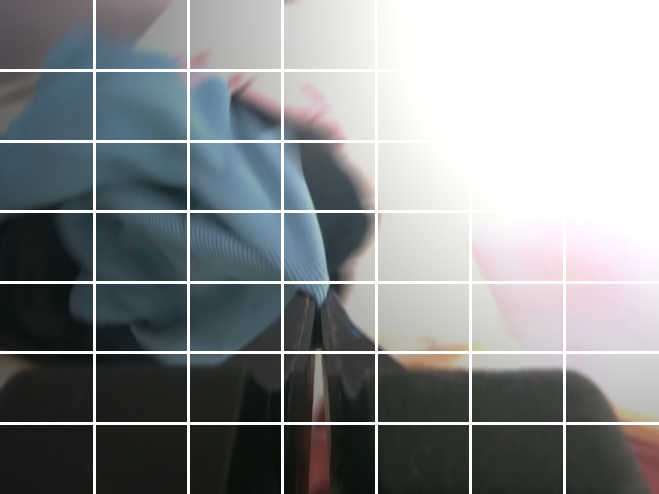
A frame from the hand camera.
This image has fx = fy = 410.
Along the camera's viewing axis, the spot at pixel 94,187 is 0.189 m out.
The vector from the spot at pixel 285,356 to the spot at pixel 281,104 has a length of 0.329 m.
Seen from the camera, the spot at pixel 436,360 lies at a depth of 0.577 m.
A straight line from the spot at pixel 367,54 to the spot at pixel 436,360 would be 0.430 m long.
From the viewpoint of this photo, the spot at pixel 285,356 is 0.085 m away.
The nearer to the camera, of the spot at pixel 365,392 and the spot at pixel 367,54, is the spot at pixel 365,392.
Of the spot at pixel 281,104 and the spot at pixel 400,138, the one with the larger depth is the spot at pixel 400,138.
